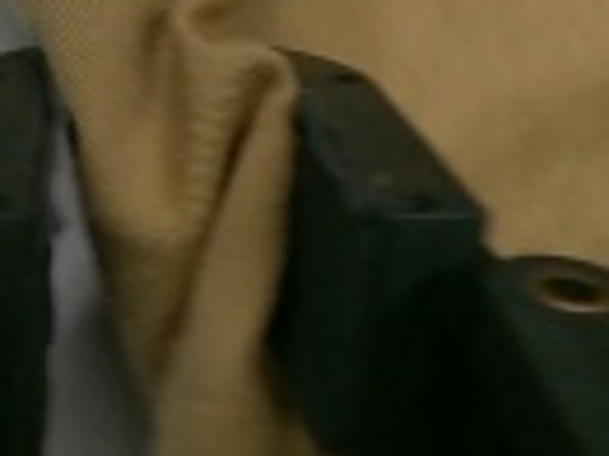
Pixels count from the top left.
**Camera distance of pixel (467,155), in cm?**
13.3 centimetres

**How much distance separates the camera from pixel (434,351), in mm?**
82 millimetres

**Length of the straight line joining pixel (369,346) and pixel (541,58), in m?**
0.078 metres

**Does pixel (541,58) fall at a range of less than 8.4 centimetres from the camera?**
no

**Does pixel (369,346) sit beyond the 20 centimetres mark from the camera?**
no

